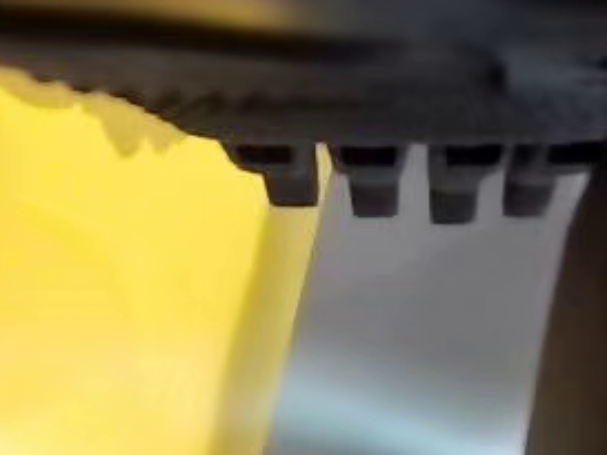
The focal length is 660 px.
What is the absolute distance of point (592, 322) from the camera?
0.059 meters

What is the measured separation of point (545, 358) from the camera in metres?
0.070

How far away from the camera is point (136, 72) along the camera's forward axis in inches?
2.58

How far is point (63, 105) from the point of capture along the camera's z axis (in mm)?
167

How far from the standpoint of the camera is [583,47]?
0.052 m

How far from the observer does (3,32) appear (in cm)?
6.3

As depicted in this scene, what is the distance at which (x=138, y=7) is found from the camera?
57 millimetres

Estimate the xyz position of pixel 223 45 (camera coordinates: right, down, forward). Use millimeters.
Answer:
(-6, -15, 58)

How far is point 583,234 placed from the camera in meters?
0.063

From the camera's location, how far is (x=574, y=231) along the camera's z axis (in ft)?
0.214
